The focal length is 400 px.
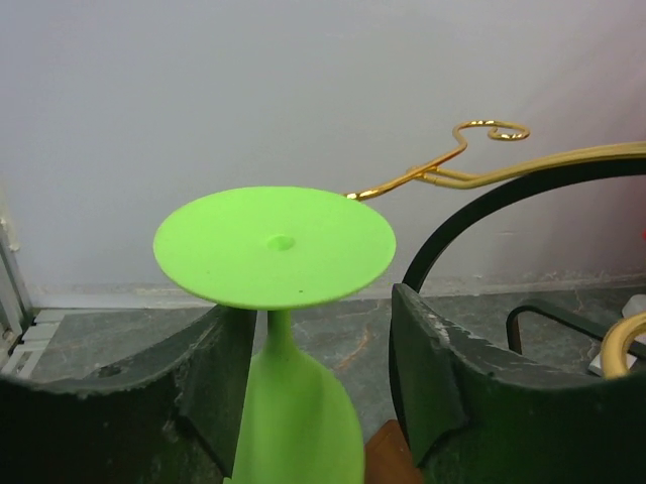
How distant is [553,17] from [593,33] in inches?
2.07

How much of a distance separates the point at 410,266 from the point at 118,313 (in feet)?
1.236

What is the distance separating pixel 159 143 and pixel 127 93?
54 millimetres

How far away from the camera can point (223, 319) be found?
4.26 inches

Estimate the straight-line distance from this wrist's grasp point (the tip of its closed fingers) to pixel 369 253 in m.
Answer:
0.037

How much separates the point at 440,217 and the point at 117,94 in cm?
37.5

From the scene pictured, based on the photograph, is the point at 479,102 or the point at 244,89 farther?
the point at 479,102

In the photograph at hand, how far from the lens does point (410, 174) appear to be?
206 mm

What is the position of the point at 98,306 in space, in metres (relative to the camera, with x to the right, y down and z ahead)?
(-0.278, 0.078, 0.470)

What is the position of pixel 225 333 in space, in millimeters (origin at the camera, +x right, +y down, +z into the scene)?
(-27, 24, 104)

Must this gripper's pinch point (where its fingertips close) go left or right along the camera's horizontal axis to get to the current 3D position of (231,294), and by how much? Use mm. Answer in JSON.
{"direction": "left", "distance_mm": 23}

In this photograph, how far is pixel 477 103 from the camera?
426mm

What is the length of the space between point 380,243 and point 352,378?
30.8 cm

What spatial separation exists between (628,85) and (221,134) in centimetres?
45.9

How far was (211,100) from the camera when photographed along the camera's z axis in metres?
0.388

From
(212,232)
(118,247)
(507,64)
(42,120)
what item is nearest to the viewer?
(212,232)

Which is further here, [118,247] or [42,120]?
[118,247]

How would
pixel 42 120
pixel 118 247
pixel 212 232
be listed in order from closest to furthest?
pixel 212 232 < pixel 42 120 < pixel 118 247

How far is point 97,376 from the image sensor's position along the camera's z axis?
0.237 feet

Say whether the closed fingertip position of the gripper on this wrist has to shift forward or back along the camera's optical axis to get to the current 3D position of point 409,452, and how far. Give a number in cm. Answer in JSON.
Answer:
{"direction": "forward", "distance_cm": 17.2}

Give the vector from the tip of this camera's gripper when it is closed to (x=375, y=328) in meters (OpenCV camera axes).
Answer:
(0.058, 0.084, 0.319)

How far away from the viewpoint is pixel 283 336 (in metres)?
0.138

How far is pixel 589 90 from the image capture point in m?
0.440

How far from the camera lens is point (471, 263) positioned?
527mm

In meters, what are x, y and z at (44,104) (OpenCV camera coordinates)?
(-0.271, -0.131, 0.371)

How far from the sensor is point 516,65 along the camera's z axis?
41.2 centimetres

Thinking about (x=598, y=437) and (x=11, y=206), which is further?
(x=11, y=206)
